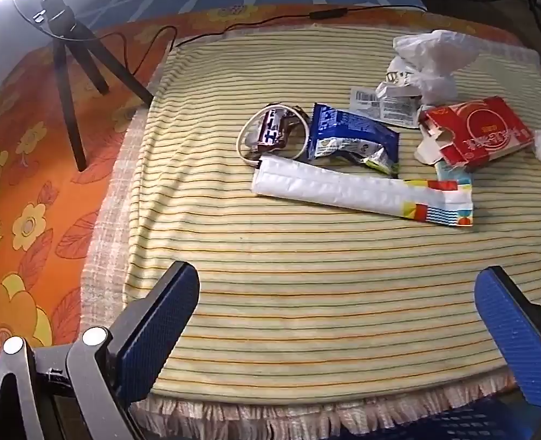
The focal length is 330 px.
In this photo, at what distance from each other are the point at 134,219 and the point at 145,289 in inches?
2.76

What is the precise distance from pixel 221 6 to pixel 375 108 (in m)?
0.49

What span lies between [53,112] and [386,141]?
0.51 m

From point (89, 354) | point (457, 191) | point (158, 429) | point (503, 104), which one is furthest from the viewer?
point (503, 104)

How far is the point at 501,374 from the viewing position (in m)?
0.20

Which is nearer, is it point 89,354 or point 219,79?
point 89,354

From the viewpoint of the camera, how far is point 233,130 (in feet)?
1.15

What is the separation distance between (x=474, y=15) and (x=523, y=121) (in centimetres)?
129.2

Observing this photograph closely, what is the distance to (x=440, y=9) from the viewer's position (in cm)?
115.5

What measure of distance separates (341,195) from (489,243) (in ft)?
0.48

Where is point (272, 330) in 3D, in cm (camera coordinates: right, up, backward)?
(-0.1, -8.5, -24.7)

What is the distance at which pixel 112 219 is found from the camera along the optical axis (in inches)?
12.38

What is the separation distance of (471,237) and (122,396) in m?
0.29

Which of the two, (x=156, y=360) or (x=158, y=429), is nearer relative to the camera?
(x=156, y=360)

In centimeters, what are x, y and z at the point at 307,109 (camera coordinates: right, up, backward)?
(4.0, 12.3, -35.7)

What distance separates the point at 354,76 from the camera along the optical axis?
38.4 cm

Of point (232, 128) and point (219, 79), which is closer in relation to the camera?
point (232, 128)

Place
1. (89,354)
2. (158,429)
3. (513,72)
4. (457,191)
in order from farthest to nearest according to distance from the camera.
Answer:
(513,72), (457,191), (158,429), (89,354)

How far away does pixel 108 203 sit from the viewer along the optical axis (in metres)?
0.33

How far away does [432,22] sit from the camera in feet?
1.65

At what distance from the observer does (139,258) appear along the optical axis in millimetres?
279

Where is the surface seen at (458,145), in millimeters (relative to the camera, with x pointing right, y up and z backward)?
(181, 69, -280)

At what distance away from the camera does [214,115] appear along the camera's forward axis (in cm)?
36.6
